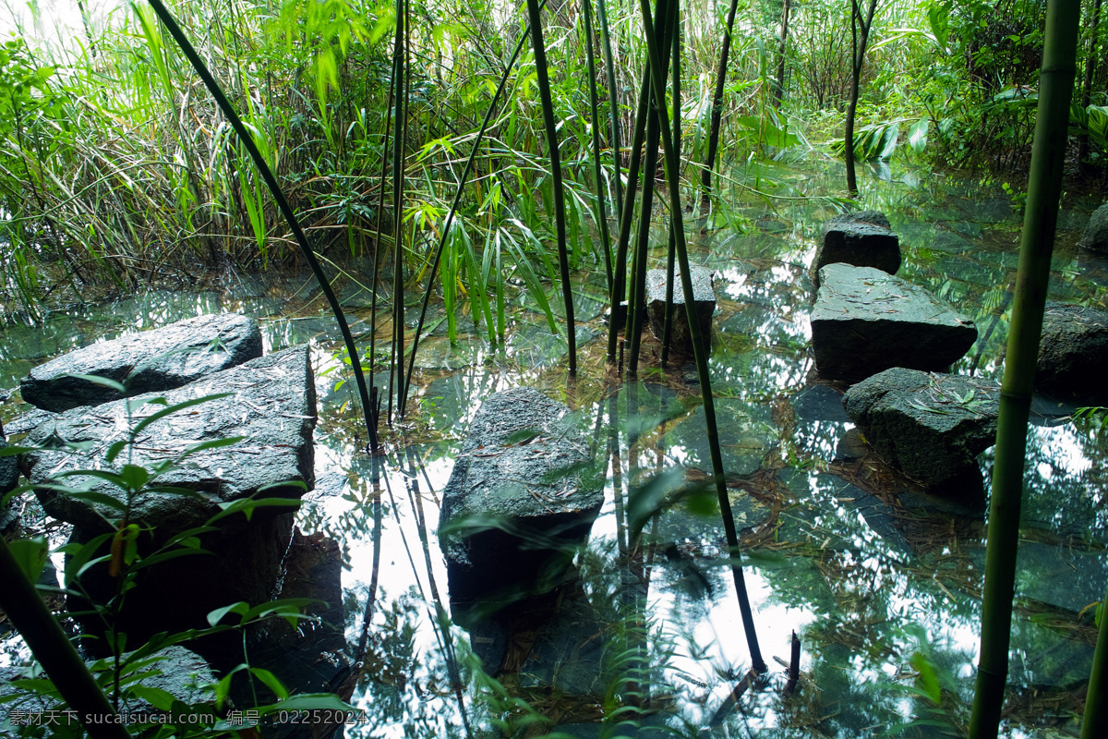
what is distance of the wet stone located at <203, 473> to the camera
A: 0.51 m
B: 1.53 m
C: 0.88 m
B
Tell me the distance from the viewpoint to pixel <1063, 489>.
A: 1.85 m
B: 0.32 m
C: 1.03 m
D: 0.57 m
A
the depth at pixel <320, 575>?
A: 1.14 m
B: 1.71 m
B
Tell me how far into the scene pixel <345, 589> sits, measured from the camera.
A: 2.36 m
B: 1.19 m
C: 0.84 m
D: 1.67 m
D
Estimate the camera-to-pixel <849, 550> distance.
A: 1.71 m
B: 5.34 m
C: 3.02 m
A
